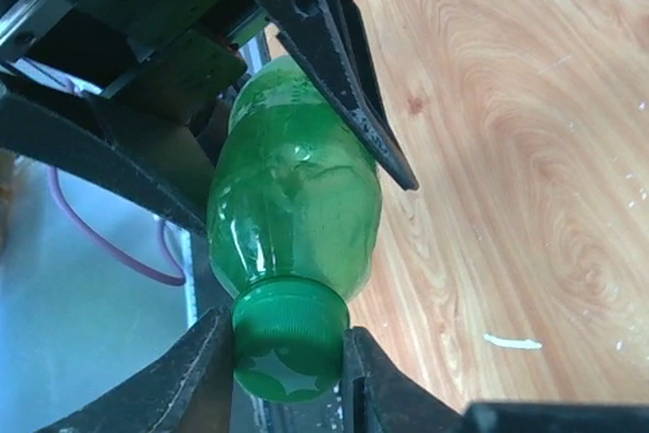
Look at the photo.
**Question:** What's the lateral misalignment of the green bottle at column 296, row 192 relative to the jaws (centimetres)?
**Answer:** right by 0.1 centimeters

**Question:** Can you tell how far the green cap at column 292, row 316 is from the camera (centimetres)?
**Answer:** 13.9 centimeters

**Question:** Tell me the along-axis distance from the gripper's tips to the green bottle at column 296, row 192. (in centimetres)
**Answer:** 3.9 centimeters

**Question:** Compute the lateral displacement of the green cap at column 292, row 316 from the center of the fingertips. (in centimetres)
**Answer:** right by 0.1 centimeters

